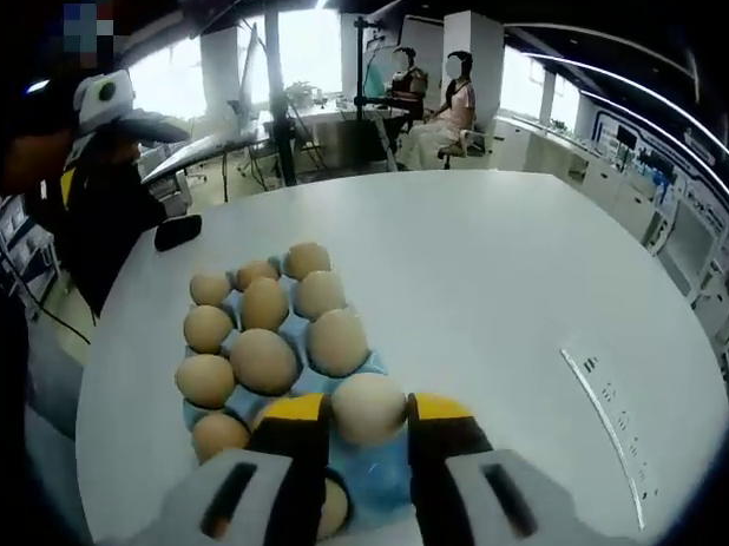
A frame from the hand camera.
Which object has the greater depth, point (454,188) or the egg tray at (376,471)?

Comparing the egg tray at (376,471) and point (454,188), the more distant object is point (454,188).

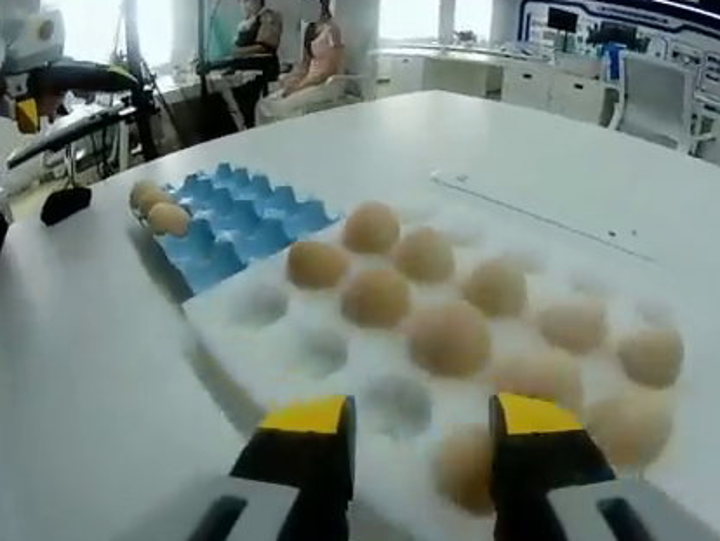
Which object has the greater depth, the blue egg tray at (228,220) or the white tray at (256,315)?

Comparing the white tray at (256,315) and the blue egg tray at (228,220), the more distant object is the blue egg tray.

